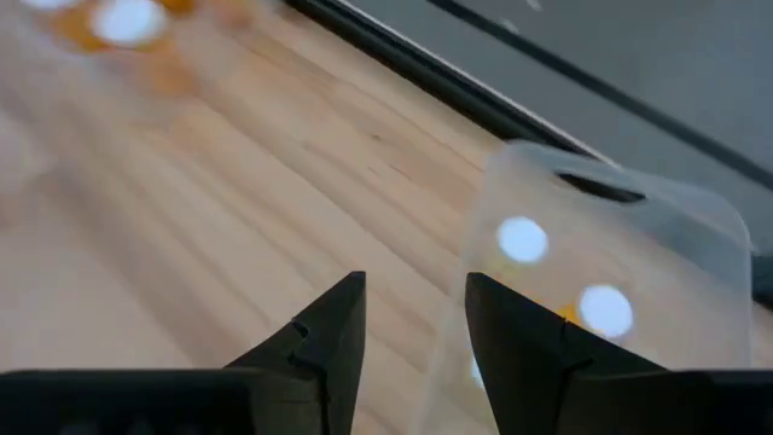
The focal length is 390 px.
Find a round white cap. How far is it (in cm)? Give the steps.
Location: (522, 236)
Edges: (503, 222), (540, 258)
Size in pixels = sqrt((540 - 503)^2 + (258 - 222)^2) = 52 px
Physical size: about 2.8 cm
Depth = focal length * physical size / size in pixels = 390 * 2.8 / 52 = 21.0 cm
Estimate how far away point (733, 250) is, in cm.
28.1
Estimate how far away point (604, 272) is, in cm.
27.7
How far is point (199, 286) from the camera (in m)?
0.276
